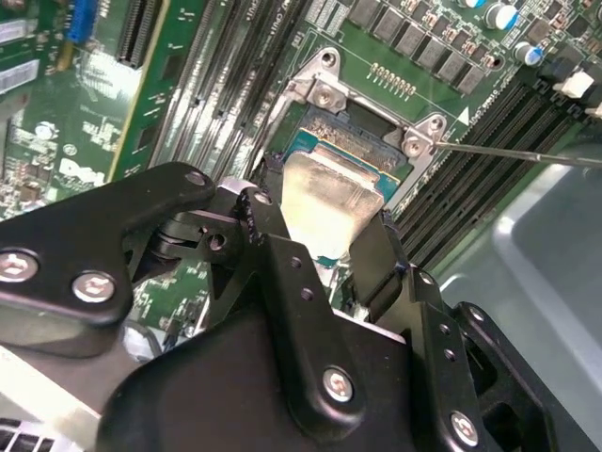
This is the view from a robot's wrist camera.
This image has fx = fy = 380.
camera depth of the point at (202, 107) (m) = 0.16
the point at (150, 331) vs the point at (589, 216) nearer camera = point at (589, 216)
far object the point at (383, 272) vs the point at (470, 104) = point at (470, 104)
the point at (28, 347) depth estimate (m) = 0.06
